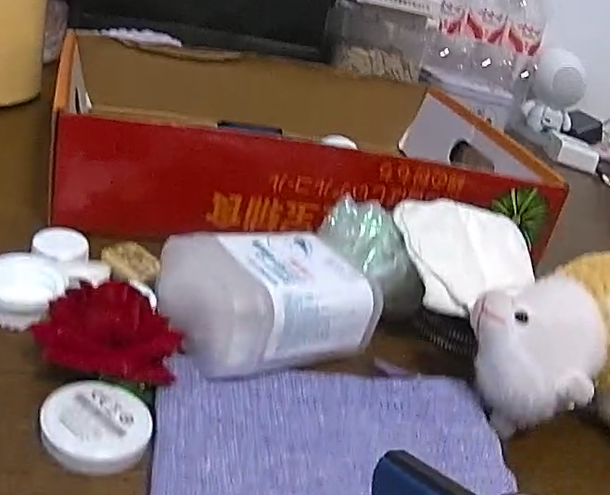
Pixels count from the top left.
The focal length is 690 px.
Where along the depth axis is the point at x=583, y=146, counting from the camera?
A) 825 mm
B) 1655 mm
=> A
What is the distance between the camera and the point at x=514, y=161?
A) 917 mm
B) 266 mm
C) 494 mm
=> C
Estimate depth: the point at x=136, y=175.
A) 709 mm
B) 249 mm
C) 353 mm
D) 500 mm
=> C
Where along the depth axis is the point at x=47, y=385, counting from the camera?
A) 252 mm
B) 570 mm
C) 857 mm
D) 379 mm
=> A
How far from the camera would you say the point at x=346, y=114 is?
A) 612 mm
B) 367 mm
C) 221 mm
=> A
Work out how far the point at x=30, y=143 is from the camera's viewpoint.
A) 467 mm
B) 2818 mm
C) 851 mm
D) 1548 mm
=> A
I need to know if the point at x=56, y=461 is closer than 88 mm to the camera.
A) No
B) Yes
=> A
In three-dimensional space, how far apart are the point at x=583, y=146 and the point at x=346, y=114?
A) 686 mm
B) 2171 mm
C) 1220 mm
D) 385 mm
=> D
